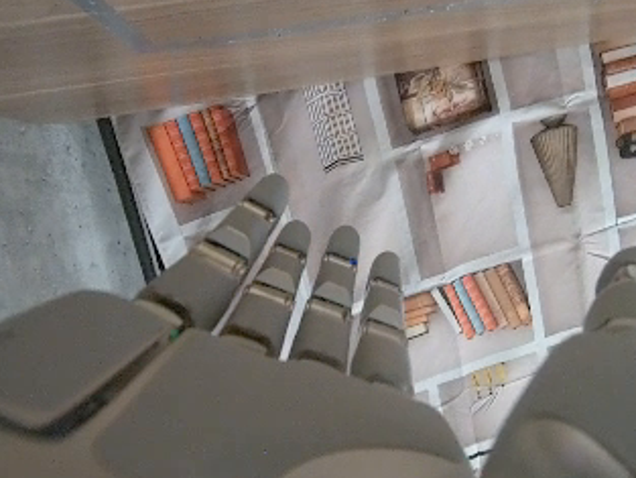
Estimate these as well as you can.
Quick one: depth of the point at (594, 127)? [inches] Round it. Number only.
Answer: 27
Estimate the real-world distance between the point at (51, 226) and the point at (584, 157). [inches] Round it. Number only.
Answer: 31
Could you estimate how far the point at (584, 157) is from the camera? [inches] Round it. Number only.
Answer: 27
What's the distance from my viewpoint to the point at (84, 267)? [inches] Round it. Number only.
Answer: 28
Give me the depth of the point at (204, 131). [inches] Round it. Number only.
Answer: 28
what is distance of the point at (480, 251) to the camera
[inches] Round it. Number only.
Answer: 28
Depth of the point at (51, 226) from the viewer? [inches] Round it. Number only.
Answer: 26
